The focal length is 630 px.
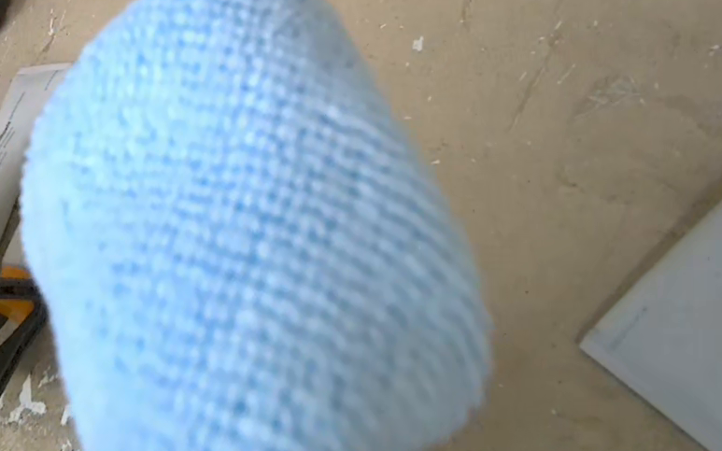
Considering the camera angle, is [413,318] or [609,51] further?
[609,51]

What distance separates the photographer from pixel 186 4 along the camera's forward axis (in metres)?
0.066

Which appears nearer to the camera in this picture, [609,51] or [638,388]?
[638,388]

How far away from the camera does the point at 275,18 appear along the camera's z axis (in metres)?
0.069

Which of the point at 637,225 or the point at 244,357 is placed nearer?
the point at 244,357

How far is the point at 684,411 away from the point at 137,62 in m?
0.261

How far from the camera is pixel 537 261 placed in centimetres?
30.7

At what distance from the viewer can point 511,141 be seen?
0.328 metres

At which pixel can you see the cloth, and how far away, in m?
[237, 251], 0.059 m

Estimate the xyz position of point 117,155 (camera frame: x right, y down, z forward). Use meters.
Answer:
(-0.025, -0.006, 0.063)

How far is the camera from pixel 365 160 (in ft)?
0.216

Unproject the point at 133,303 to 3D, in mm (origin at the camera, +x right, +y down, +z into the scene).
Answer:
(-21, 7, 59)

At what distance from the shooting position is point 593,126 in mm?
324

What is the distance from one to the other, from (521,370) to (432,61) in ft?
0.474

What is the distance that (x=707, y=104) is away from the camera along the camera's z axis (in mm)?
321

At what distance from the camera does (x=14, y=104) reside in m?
0.381

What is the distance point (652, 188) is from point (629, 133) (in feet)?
0.079

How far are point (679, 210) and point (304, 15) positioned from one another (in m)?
0.268
